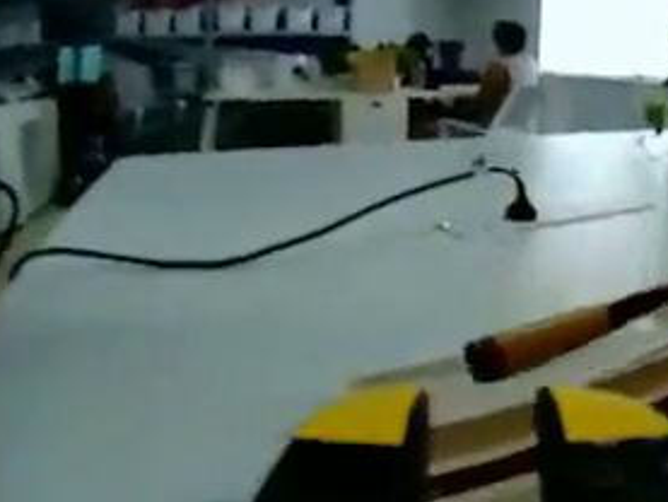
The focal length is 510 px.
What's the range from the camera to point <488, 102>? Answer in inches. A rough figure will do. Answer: 109
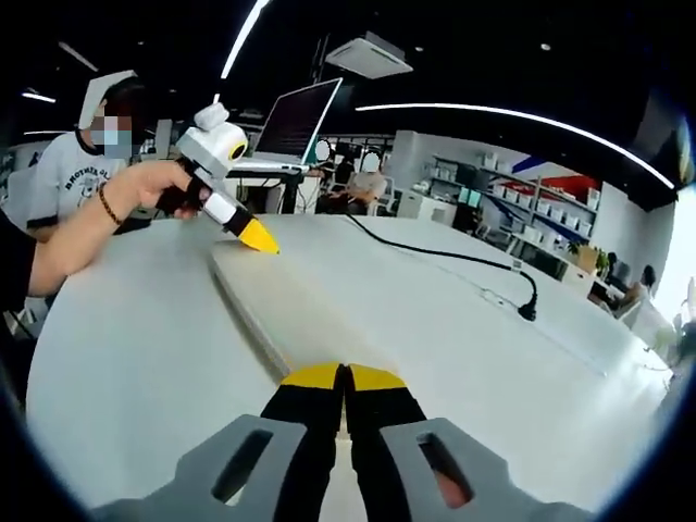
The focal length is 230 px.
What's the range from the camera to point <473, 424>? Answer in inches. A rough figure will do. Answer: 5
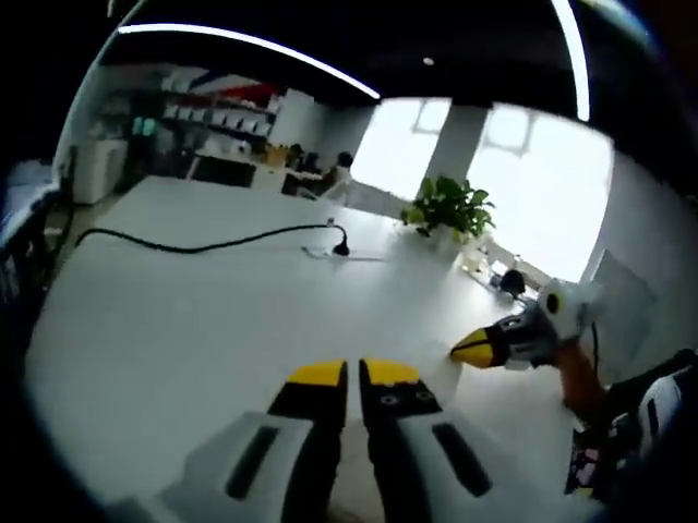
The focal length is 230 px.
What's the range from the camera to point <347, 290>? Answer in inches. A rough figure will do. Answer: 15
